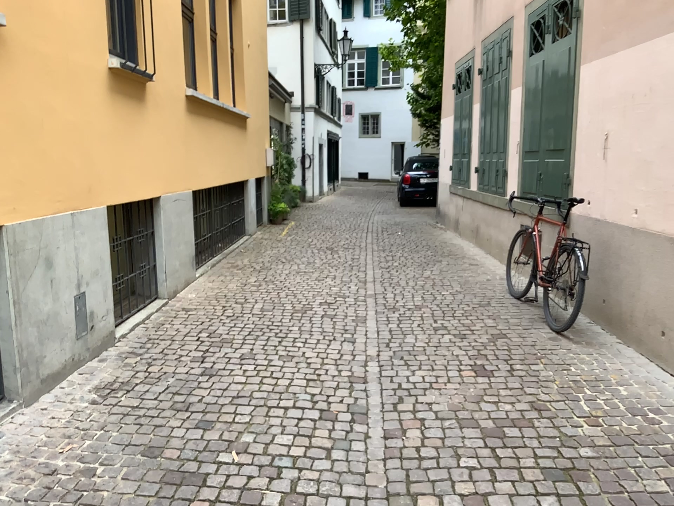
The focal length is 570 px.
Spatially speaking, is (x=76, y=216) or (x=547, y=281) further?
(x=547, y=281)

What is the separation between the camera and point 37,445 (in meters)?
2.79

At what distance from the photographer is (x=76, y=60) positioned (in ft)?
12.1

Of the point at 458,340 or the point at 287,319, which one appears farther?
the point at 287,319

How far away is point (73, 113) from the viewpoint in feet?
12.0

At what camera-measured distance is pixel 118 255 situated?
4.45 metres

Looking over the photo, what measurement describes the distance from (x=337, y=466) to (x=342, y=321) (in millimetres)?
2301

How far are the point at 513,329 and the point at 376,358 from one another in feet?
4.32

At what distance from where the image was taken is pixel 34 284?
3.26 m

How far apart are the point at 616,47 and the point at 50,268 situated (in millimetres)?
4273

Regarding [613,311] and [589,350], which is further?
[613,311]

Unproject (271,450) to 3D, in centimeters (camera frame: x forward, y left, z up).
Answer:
(282, 30, -98)

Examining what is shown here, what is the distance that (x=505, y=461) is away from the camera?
2.70 m

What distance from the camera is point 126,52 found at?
172 inches

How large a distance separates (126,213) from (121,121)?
2.51 feet

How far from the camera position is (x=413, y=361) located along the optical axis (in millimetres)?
4035

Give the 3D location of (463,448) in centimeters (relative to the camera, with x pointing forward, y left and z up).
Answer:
(284, -66, -98)

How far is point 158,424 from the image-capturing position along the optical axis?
3.04 meters

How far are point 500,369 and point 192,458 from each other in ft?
7.02

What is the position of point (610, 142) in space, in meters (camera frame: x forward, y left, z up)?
(4.38, -2.16, 0.86)

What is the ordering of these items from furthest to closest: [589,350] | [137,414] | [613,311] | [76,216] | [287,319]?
[287,319] > [613,311] > [589,350] > [76,216] > [137,414]

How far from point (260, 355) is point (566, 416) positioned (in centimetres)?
207

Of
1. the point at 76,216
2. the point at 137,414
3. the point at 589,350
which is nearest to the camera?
the point at 137,414
